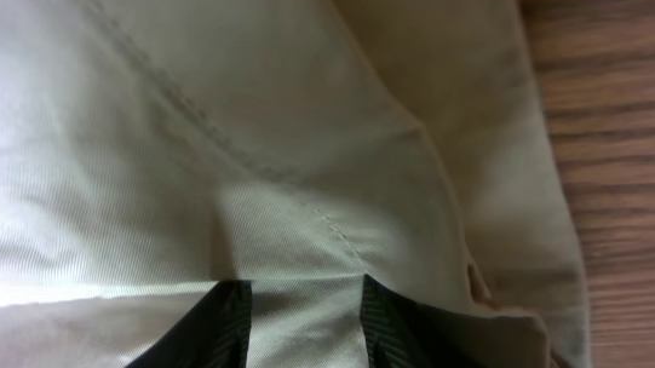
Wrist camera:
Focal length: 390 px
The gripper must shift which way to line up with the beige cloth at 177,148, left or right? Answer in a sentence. To bring the tool in line with the beige cloth at 177,148, nudge it left.
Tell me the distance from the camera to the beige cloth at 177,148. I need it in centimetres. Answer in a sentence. Looking through the camera, the beige cloth at 177,148 is about 6.9cm away.
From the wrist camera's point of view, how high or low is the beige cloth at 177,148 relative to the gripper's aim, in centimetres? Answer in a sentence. In the eye-in-hand camera, the up/down gap between the gripper's aim and the beige cloth at 177,148 is 4.2cm up.
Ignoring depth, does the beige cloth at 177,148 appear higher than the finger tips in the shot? Yes.
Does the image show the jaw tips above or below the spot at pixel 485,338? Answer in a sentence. The jaw tips appear above the spot at pixel 485,338 in the image.
